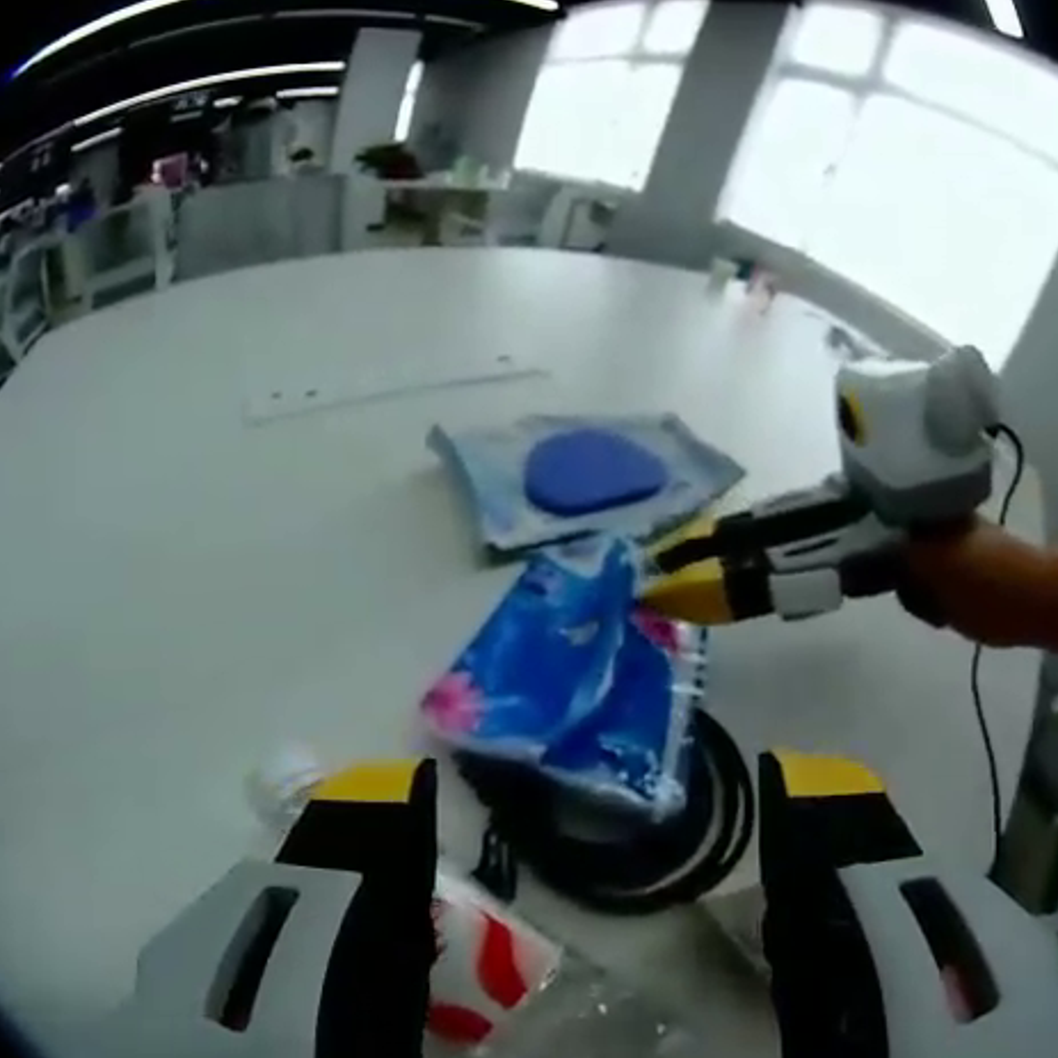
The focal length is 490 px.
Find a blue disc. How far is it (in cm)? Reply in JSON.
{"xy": [581, 471], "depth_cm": 33.4}
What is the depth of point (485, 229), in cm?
211.6
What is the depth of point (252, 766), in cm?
15.8
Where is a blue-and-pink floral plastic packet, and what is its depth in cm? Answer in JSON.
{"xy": [576, 682], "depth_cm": 19.8}
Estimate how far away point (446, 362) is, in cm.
44.1
